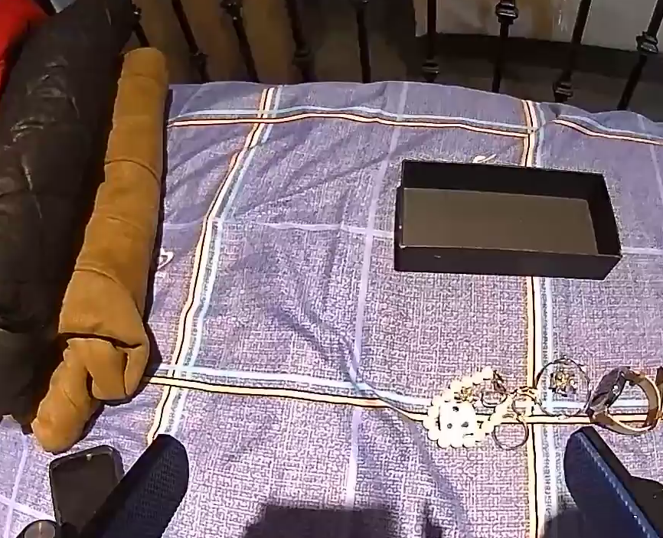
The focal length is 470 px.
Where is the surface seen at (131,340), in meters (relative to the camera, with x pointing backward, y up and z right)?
(-0.346, -0.054, -0.160)

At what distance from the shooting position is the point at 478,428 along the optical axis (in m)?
0.34

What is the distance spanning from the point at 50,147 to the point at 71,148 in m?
0.02

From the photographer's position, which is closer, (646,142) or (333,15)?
(646,142)

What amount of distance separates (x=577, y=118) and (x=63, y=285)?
0.54 metres

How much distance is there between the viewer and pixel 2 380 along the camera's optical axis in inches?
11.47

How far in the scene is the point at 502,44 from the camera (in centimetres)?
64.5

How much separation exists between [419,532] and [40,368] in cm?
31.9

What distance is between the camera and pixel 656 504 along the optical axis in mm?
66

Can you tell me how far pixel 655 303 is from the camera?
0.36 metres

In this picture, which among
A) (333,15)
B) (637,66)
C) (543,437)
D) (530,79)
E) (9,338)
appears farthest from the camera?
(333,15)

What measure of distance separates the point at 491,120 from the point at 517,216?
0.14 meters

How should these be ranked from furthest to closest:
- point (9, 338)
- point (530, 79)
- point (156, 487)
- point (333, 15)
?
point (333, 15), point (530, 79), point (9, 338), point (156, 487)

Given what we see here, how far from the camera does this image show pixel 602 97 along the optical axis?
116.9 centimetres

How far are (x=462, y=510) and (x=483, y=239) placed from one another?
0.24 meters

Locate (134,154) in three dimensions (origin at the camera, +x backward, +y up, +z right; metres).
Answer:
(-0.442, 0.118, -0.203)

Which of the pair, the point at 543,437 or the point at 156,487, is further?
the point at 543,437

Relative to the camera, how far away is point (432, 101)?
0.52 meters

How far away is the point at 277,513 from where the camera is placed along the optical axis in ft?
1.03

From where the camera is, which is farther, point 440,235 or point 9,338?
point 440,235

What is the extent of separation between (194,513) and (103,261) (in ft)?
0.71

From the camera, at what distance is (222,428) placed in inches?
13.99

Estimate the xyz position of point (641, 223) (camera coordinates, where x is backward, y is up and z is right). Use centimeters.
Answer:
(-40.4, 5.2, 31.5)
